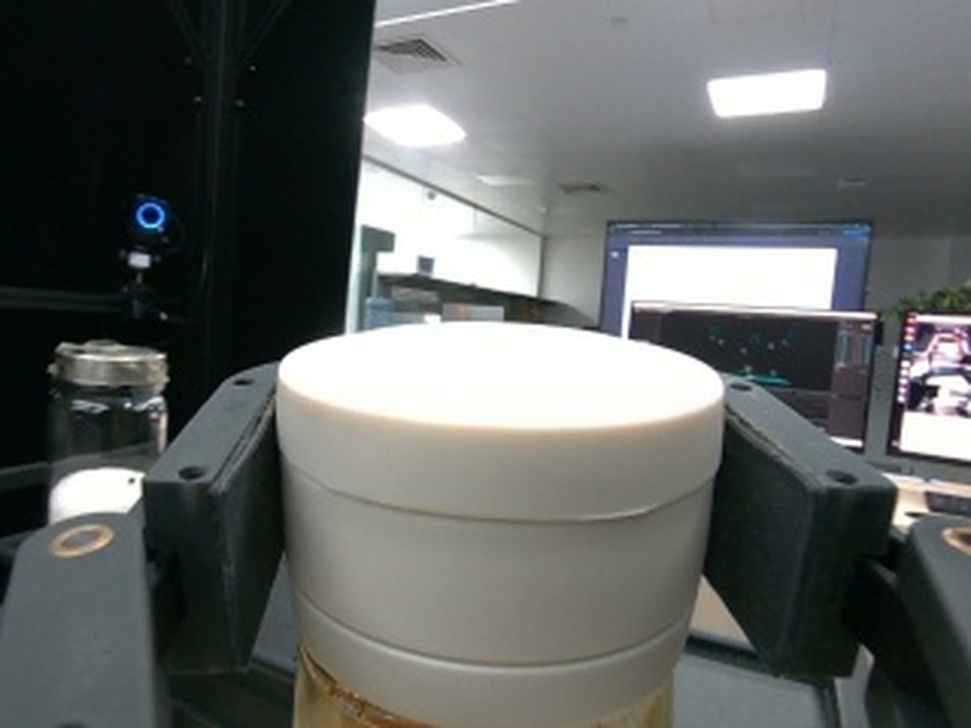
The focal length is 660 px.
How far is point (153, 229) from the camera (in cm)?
128.4
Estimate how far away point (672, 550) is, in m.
0.075
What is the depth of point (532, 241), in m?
5.775
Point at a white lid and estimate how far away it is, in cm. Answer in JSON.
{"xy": [502, 468], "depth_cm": 6.6}
